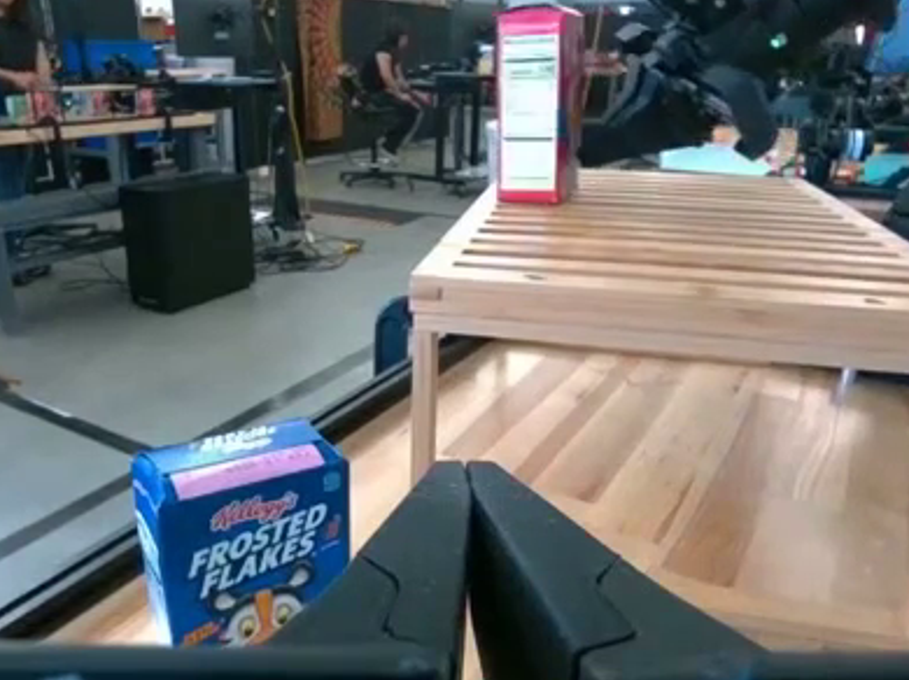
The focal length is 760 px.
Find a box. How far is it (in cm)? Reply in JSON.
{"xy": [241, 492], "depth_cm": 26.3}
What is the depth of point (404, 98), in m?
5.738
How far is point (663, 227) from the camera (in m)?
0.441
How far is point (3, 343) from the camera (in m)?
3.166
